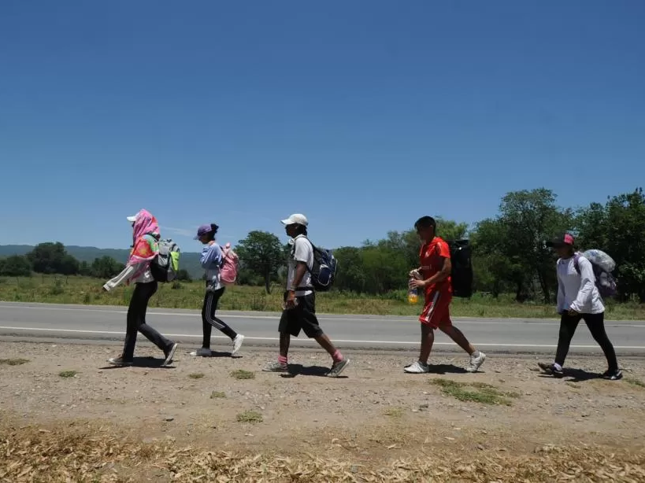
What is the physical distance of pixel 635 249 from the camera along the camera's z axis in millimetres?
34671

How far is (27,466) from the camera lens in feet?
11.5

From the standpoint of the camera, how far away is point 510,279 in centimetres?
4245

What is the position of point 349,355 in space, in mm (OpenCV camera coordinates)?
(417, 1794, 7922)

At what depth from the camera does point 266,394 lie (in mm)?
5100

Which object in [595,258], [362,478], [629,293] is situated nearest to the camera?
[362,478]

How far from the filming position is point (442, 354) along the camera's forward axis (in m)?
8.19

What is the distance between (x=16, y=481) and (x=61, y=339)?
615 cm

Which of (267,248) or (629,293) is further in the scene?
(267,248)

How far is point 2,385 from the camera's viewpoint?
5.23m

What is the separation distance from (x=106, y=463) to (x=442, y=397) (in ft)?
10.4

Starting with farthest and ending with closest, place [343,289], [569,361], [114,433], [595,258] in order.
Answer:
[343,289]
[569,361]
[595,258]
[114,433]

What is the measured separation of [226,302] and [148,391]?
15316 mm

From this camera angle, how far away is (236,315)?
14.2 metres

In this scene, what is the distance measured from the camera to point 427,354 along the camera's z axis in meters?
6.36

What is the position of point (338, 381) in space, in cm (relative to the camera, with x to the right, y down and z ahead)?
(18, 160, 577)

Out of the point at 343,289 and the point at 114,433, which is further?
the point at 343,289

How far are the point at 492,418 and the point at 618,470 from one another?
1.12 metres

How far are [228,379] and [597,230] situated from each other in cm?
3760

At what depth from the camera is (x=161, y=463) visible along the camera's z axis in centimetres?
352

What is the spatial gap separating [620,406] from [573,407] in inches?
22.0

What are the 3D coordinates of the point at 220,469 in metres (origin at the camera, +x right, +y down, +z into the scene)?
(-0.71, 1.57, 3.47)

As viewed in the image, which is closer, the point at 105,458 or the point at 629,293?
the point at 105,458
